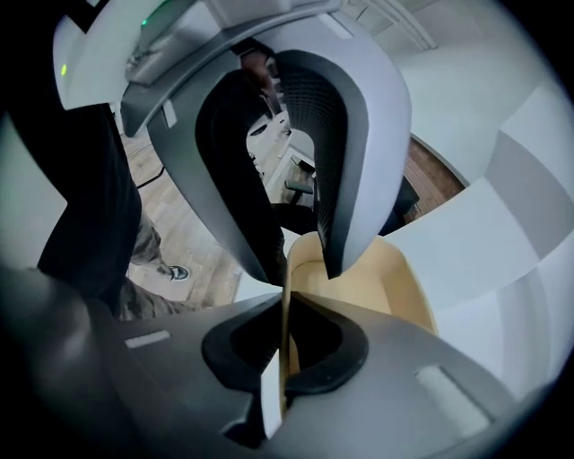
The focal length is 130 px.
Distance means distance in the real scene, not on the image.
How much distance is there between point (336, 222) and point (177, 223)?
1.230m

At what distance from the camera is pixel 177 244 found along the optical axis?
0.848 m

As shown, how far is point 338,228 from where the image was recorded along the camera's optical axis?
7.1cm

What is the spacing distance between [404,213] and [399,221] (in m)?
0.060

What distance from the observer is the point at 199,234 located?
96.7cm

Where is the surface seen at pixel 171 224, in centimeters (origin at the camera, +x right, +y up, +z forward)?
(-91.4, 0.1, 87.4)

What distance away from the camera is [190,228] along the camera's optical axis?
3.108 ft

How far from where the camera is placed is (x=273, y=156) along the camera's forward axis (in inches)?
76.16

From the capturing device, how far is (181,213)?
94.9 cm

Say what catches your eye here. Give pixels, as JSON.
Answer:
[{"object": "container", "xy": [385, 278]}]

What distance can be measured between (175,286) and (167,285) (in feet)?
0.202

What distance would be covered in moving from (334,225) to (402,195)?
92.6 centimetres

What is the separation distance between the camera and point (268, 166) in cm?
177.2

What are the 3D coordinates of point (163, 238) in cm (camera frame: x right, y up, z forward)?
(-93.5, -10.8, 80.5)

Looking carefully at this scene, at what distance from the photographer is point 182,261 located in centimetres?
83.2
